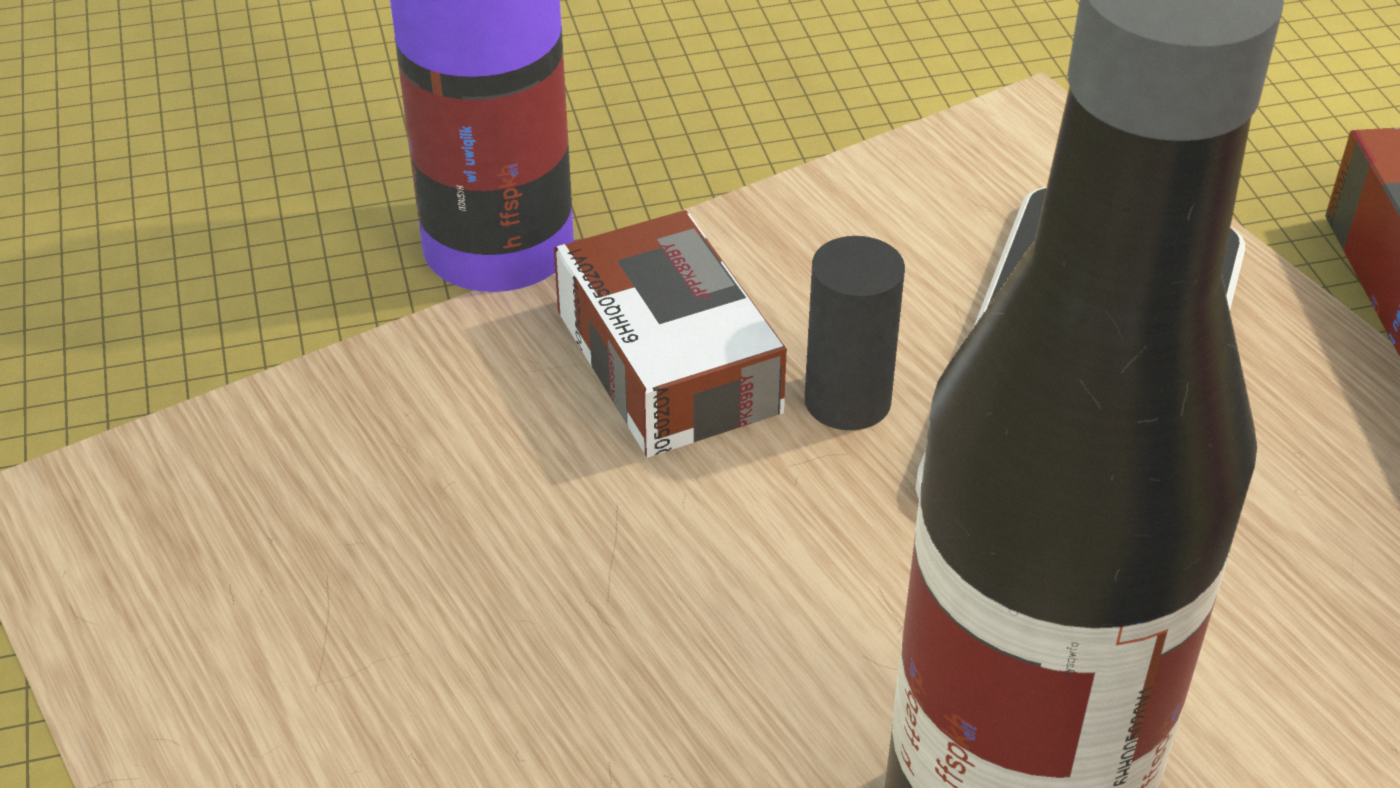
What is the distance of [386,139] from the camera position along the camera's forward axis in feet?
2.113

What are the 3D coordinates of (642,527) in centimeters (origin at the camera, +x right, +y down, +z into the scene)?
(-1.6, 3.7, 51.7)

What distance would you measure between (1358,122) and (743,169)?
215 millimetres

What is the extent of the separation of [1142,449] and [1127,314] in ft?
0.084

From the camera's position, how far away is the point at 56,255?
60.0cm

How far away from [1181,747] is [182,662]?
0.252 metres

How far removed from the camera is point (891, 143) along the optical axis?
64.2cm

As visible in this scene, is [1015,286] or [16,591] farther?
[16,591]

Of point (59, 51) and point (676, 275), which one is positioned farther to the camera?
point (59, 51)

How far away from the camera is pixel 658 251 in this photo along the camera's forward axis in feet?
1.835

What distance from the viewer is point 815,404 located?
21.39 inches

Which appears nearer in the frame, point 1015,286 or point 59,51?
point 1015,286

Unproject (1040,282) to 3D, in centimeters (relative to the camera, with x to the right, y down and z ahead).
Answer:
(5.8, -1.9, 32.0)

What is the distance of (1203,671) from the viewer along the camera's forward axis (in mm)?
482

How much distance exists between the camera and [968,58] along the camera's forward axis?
68.0cm

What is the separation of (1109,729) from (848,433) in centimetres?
18.6

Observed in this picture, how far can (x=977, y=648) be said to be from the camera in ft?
1.187

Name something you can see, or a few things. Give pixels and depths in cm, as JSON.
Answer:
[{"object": "cylinder", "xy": [853, 331], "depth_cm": 51.7}, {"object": "bottle", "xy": [1092, 430], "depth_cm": 32.1}]
